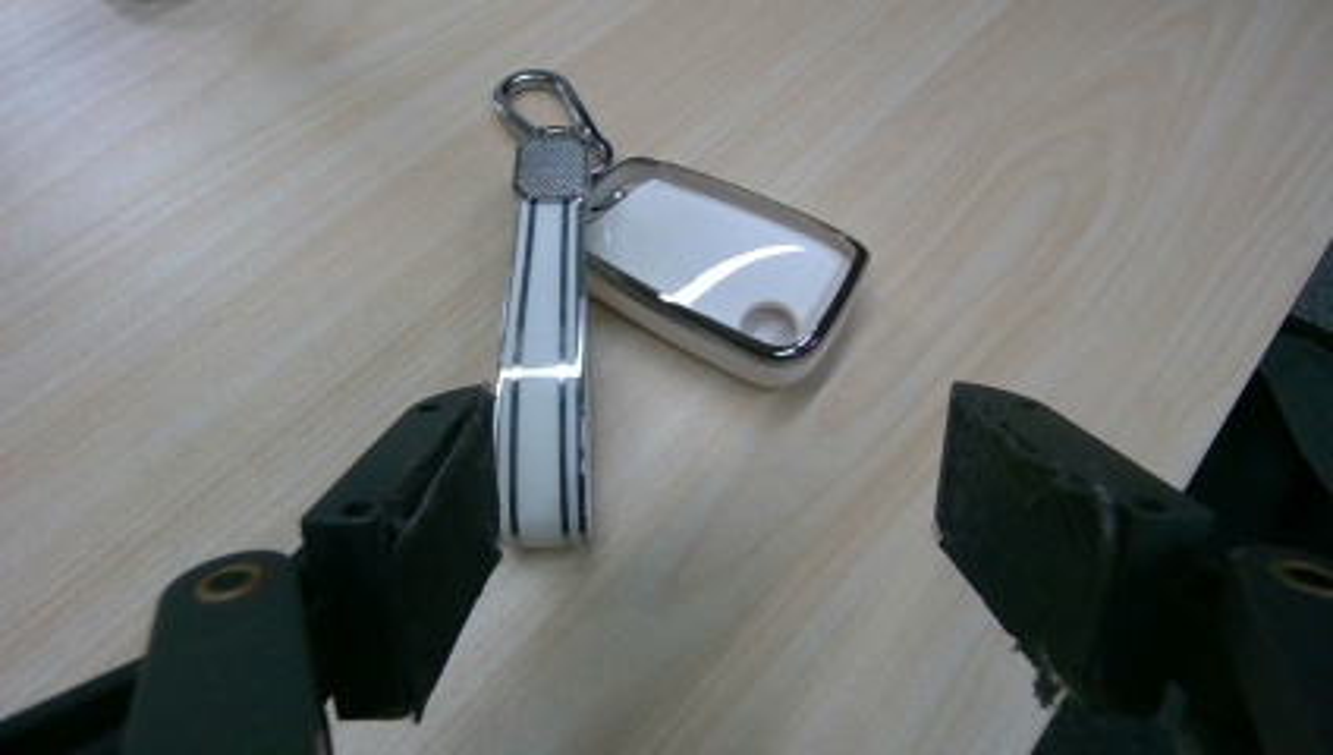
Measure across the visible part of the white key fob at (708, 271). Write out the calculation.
Actual span ≈ 4.0 cm
Opposite edges: (674, 341), (749, 191)
Apparent span = sqrt((749 - 674)^2 + (341 - 191)^2) = 168 px
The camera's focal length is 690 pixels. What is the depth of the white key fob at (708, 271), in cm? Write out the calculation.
Depth = focal length * actual span / apparent span = 690 * 4.0 / 168 = 16.4 cm
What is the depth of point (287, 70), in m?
0.19
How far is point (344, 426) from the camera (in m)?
0.15
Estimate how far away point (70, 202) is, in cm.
17.1
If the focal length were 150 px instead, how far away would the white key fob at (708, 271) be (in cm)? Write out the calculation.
Depth = focal length * actual span / apparent span = 150 * 4.0 / 168 = 3.6 cm
